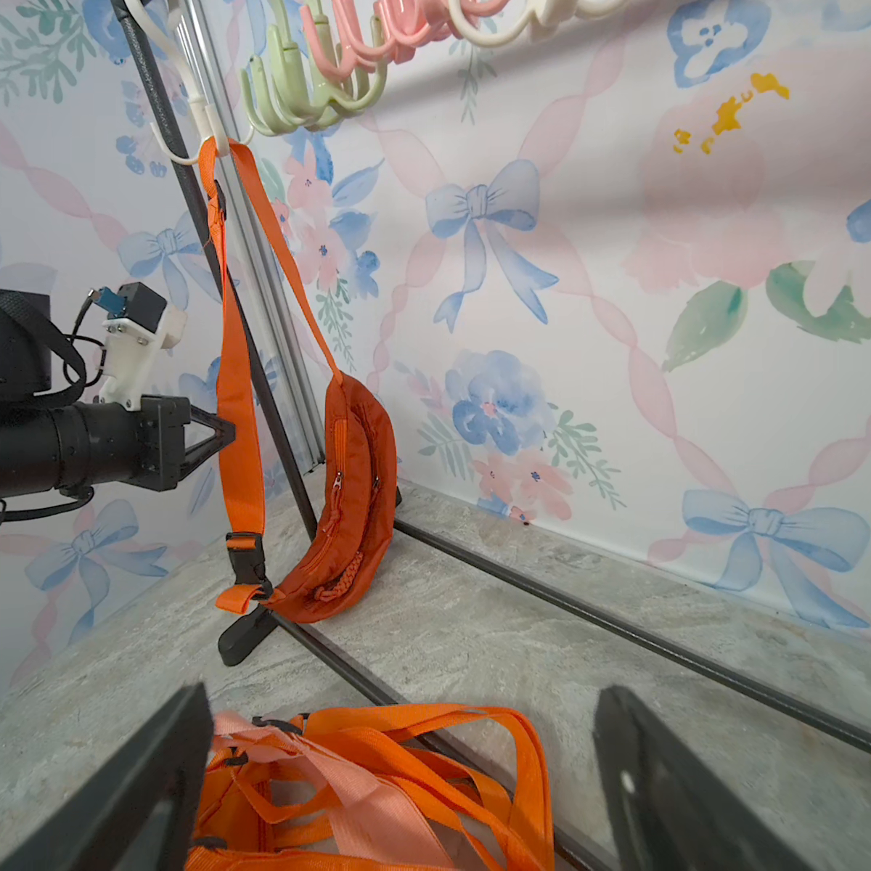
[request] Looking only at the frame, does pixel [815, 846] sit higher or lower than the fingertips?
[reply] lower
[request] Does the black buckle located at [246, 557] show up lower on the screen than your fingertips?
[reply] no
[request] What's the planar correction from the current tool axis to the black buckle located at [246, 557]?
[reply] 16.2 cm left, then 22.0 cm down
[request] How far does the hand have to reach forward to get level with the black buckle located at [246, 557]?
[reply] 30.8 cm
